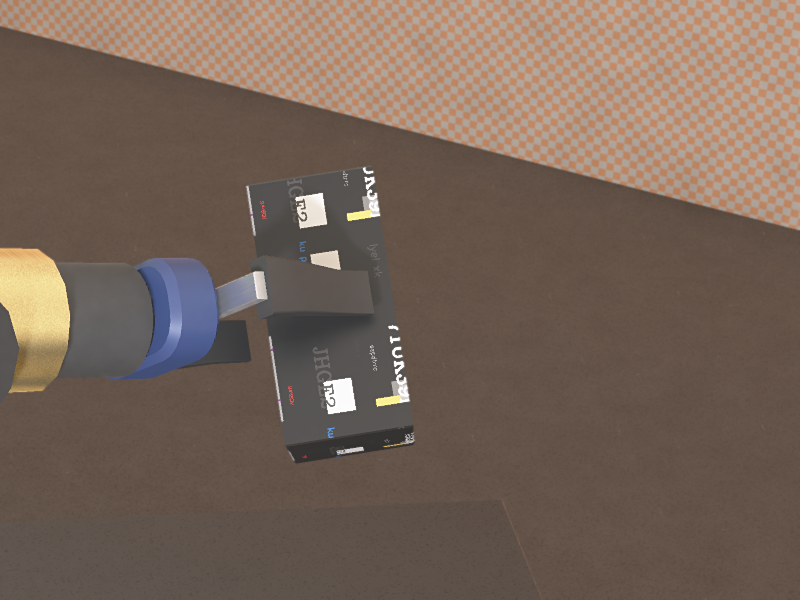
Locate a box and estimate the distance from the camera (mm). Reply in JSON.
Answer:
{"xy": [334, 354], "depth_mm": 1067}

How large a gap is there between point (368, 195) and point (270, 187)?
1.85 inches

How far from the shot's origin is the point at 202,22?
3956 mm

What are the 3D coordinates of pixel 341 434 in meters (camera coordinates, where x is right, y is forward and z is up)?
(-0.027, 1.060, -0.063)

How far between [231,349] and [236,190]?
2466 mm

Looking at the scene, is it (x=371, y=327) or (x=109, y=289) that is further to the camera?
(x=371, y=327)

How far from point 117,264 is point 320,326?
0.349 feet

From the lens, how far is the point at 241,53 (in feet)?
12.932

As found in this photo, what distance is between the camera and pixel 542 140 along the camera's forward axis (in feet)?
12.215

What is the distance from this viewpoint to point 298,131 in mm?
3806

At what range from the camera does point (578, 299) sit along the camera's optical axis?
3301mm

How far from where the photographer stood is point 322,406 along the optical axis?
3.486ft

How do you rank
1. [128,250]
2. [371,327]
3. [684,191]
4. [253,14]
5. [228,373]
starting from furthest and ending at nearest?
[253,14], [684,191], [128,250], [228,373], [371,327]

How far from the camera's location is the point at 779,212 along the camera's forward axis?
11.711 feet

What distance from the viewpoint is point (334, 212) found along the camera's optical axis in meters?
1.079

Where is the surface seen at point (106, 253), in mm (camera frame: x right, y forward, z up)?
(-434, 3346, 69)

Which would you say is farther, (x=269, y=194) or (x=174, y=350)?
(x=269, y=194)

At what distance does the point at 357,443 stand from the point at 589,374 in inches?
79.79
